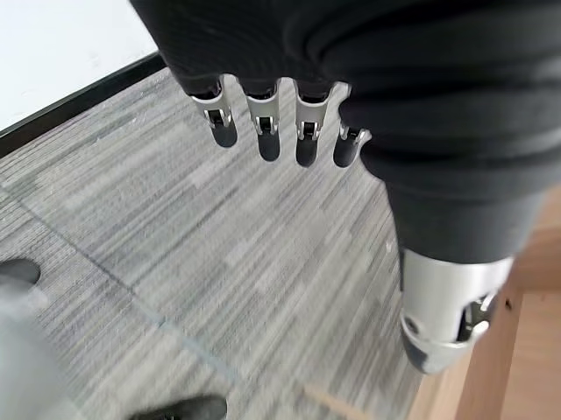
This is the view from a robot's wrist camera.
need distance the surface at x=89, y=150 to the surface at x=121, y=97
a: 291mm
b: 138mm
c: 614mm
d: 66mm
b: 138mm
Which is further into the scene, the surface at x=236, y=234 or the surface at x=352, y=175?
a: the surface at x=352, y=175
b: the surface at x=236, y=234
a: the surface at x=352, y=175
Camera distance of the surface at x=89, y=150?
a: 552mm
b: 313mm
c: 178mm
a: 552mm
